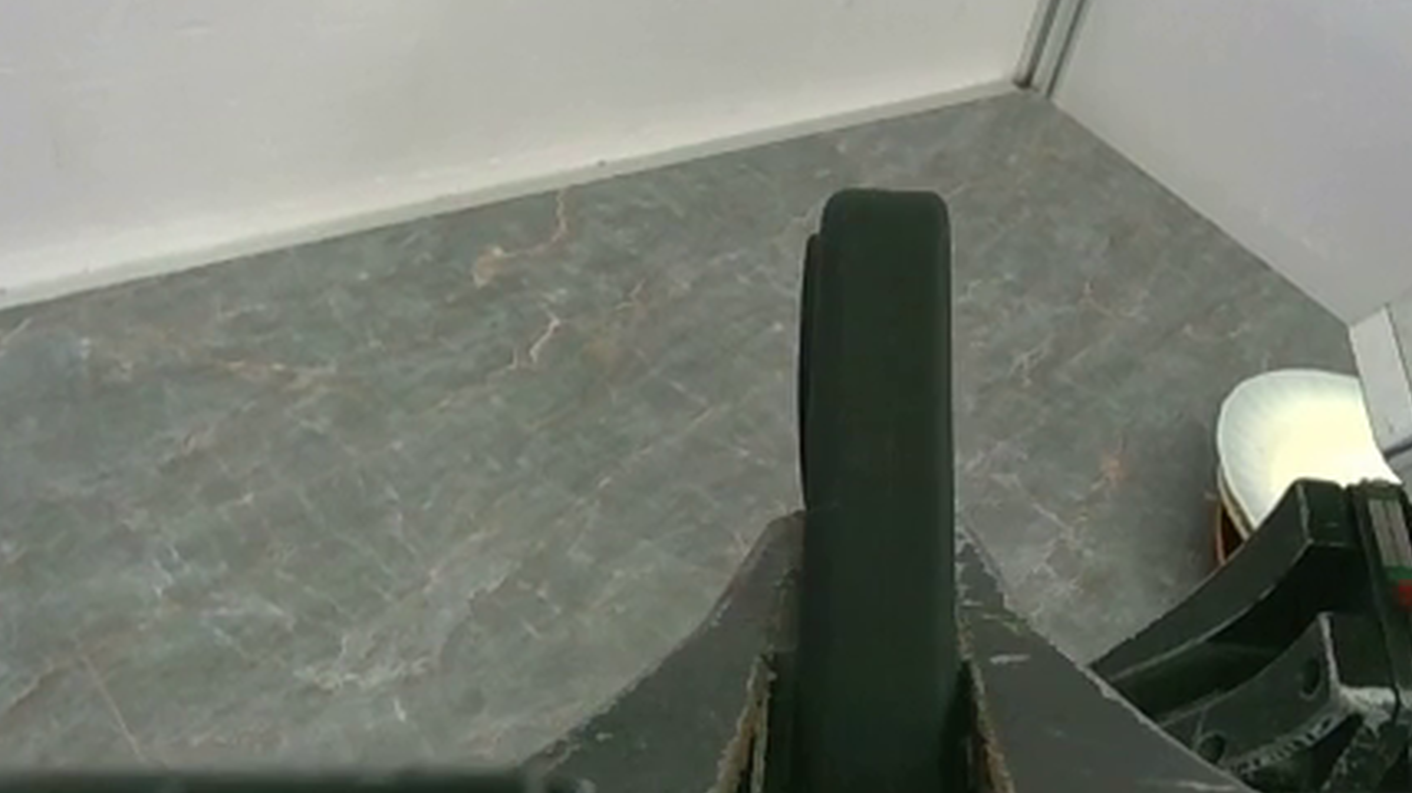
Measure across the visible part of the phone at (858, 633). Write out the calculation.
Physical size ≈ 1.2 cm
Endpoints: (798, 633), (956, 633)
Apparent size = 956 - 798 = 158 px
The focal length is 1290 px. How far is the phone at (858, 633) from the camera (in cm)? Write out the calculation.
Depth = focal length * physical size / apparent size = 1290 * 1.2 / 158 = 9.8 cm
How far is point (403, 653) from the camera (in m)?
0.52
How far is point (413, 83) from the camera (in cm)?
70.8
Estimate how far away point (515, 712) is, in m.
0.51
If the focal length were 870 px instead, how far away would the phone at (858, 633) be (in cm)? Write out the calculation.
Depth = focal length * physical size / apparent size = 870 * 1.2 / 158 = 6.6 cm
